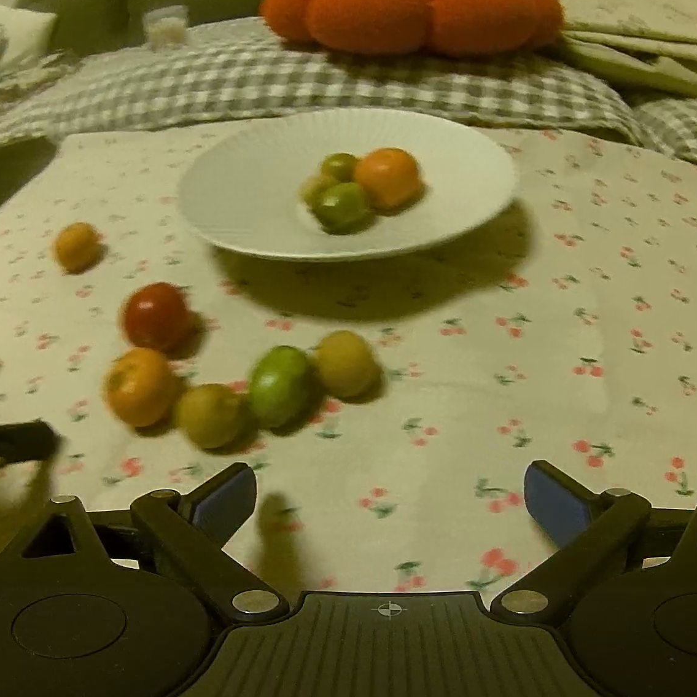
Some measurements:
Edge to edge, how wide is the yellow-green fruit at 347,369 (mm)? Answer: About 24 mm.
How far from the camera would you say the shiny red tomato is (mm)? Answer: It's 195 mm away.
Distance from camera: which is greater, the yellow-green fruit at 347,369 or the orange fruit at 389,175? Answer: Probably the orange fruit.
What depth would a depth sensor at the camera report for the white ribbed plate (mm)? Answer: Its depth is about 273 mm.
